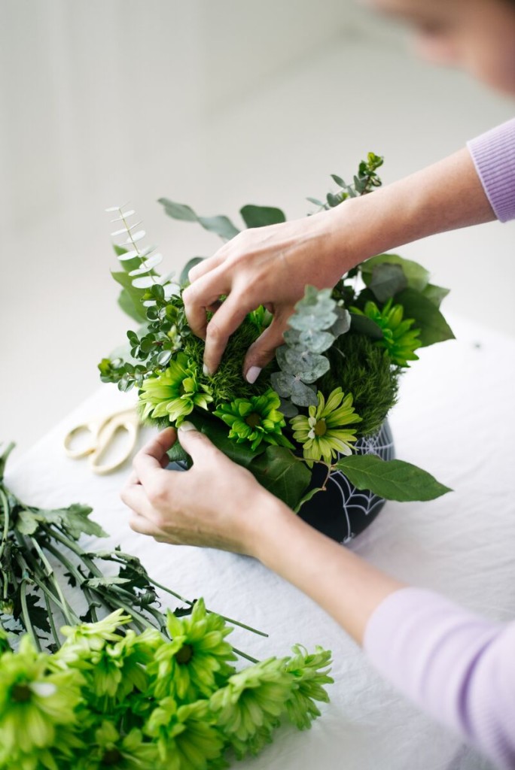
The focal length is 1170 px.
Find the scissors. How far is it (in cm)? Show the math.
Pixel: (104, 439)
Edges: (68, 456), (138, 419)
Size in the image = √((138 − 68)² + (456 − 419)²) = 79 px
True size ≈ 7.8 cm
Distance from the camera = focal length × true size / size in the image = 1170 × 7.8 / 79 = 115.5 cm
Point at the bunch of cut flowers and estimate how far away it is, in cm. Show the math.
Pixel: (302, 371)
Edges: (123, 310), (394, 392)
Size in the image = √((394 − 123)² + (392 − 310)²) = 283 px
True size ≈ 22.4 cm
Distance from the camera = focal length × true size / size in the image = 1170 × 22.4 / 283 = 92.6 cm
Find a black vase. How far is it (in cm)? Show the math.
Pixel: (345, 496)
Edges: (323, 532), (389, 427)
Size in the image = √((389 − 323)² + (532 − 427)²) = 124 px
True size ≈ 10.3 cm
Distance from the camera = focal length × true size / size in the image = 1170 × 10.3 / 124 = 97.2 cm
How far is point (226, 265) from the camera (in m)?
0.919
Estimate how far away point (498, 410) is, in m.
1.155
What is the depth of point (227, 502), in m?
0.851
